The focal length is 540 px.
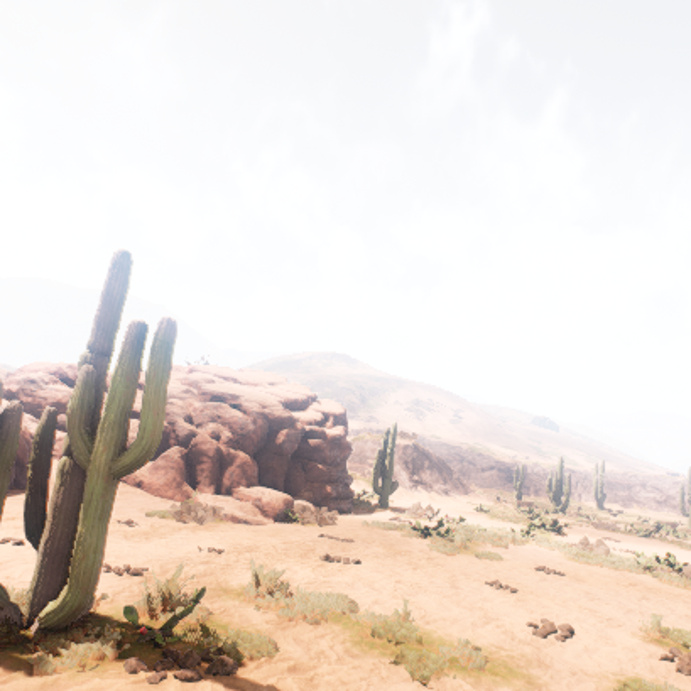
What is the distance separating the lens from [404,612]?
6.75 meters

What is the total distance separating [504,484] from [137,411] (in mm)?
47409

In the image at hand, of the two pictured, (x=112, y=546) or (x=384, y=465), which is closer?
(x=112, y=546)

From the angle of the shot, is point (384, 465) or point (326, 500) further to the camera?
point (384, 465)

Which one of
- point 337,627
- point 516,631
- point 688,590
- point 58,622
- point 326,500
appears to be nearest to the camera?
point 58,622

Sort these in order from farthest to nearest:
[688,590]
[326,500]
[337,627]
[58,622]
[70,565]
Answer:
[326,500] > [688,590] > [337,627] > [70,565] > [58,622]

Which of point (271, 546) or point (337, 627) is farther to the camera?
point (271, 546)

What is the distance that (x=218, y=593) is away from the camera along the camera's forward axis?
712 centimetres

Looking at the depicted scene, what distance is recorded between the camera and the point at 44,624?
5.06m

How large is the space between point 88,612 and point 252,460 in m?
11.2

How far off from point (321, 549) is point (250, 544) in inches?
55.2

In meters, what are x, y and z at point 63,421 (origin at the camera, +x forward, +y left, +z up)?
(17.11, 8.59, -2.42)

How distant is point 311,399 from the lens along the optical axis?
73.7ft

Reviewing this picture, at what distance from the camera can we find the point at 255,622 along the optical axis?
6.24 metres

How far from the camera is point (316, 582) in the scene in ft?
26.8

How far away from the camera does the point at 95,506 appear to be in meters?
5.21

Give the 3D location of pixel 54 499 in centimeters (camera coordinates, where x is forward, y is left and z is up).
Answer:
(556, 288, -157)

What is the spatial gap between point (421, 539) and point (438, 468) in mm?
22335

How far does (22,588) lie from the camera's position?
5934 millimetres

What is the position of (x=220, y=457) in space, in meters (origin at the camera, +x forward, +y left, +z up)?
(16.34, 3.68, -3.41)

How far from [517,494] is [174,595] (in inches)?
1353

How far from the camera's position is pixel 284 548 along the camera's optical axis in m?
10.6

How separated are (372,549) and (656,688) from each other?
697 centimetres
